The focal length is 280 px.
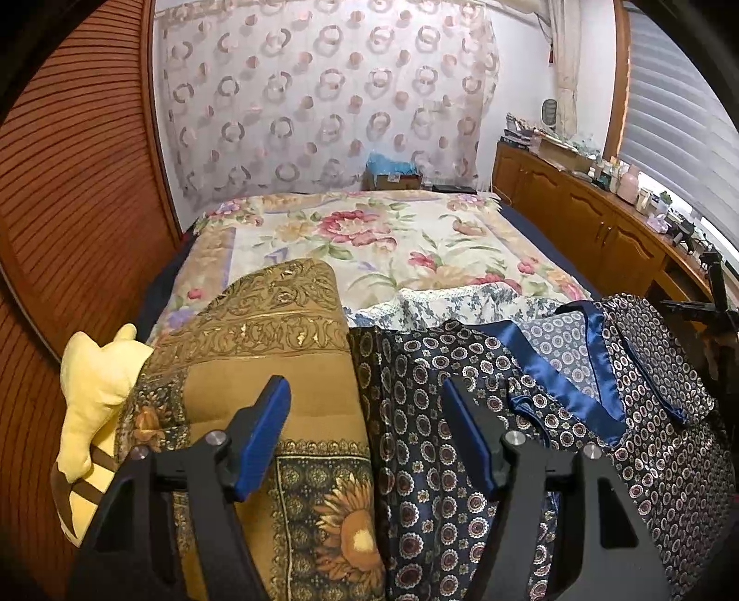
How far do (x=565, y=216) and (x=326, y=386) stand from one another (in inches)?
70.67

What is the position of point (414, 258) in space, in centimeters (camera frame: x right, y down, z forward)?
(15.2, -15.2, 86.9)

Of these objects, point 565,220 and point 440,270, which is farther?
point 565,220

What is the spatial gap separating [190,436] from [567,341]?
14.38 inches

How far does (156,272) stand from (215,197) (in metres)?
1.16

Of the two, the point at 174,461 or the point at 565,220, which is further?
the point at 565,220

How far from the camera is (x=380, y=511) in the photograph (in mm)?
124

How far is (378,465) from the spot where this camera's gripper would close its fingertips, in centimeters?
5.3

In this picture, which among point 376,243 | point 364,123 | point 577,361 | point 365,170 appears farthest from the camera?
point 365,170

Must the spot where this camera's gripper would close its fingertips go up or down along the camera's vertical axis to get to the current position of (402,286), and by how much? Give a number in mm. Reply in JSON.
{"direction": "up", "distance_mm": 91}

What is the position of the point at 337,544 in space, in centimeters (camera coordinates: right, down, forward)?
(-1.3, 10.8, 9.6)

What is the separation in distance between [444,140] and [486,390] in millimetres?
1995

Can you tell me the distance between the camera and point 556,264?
2.977 ft

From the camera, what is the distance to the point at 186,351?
0.599 feet

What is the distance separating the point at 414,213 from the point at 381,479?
1.12 meters

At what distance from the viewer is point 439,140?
170.5 centimetres

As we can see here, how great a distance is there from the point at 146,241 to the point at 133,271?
13.0cm

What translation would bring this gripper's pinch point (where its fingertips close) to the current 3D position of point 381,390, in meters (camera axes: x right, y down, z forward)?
(0.009, 0.012, 0.024)

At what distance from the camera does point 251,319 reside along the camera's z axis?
20.3 centimetres

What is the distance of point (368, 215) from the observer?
109.2cm

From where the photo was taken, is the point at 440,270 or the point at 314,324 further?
the point at 440,270

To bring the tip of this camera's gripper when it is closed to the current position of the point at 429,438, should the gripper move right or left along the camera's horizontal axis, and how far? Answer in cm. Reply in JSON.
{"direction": "right", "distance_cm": 4.3}

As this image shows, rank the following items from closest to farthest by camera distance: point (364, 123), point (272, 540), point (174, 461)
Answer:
1. point (174, 461)
2. point (272, 540)
3. point (364, 123)

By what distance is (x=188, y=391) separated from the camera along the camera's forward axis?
0.15 m

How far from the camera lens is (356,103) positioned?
147.1 centimetres

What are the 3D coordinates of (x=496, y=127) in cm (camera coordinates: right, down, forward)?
(100.8, -139.0, 170.3)

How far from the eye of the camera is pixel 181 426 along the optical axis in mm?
144
